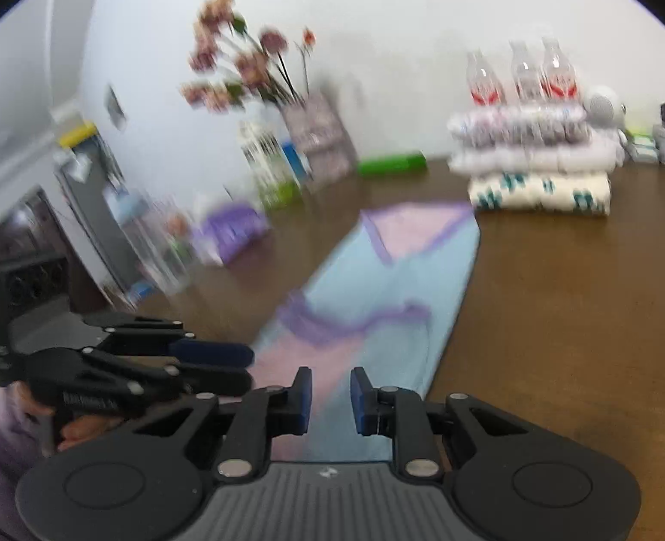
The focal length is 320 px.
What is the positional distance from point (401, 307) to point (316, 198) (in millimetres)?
502

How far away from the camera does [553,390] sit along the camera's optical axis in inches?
5.62

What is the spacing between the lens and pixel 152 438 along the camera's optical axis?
0.058 meters

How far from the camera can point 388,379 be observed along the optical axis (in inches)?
7.76

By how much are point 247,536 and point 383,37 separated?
81.0cm

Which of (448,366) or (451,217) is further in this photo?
(451,217)

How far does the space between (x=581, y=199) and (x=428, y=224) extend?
0.190 meters

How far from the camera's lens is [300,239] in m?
0.513

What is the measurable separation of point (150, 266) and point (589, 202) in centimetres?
67.6

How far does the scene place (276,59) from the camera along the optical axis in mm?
630

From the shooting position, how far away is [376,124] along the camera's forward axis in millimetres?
751

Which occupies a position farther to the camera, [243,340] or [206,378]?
[243,340]

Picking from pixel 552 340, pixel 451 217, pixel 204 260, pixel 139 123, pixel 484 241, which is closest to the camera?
pixel 552 340

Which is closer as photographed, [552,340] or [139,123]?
[552,340]

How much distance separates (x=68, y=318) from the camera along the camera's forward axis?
0.181 meters

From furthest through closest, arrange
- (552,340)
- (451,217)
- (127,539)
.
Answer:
(451,217) > (552,340) > (127,539)

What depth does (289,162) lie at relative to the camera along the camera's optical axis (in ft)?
2.736

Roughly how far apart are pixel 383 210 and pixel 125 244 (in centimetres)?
280.3

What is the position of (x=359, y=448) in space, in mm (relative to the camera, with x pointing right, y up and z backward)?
(15, -99, -160)

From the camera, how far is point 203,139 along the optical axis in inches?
50.00

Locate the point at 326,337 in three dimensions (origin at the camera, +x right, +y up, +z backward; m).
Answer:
(-0.005, -0.055, -0.261)

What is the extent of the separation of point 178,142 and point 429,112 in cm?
131.1

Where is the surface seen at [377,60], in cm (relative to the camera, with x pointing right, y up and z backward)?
(10.6, 49.9, -63.5)
